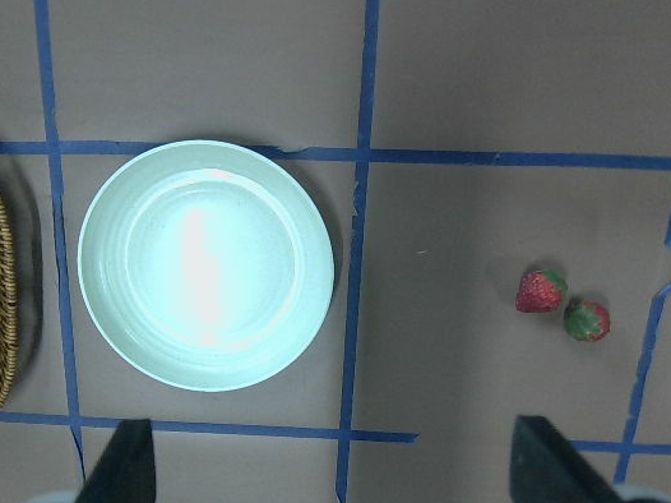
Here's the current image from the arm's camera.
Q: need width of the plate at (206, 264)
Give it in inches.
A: ~7.8 in.
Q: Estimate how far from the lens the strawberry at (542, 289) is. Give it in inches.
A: ~17.4 in.
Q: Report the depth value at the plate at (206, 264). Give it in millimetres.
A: ~473 mm.
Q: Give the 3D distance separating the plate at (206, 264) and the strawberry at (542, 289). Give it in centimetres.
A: ~25.6 cm.
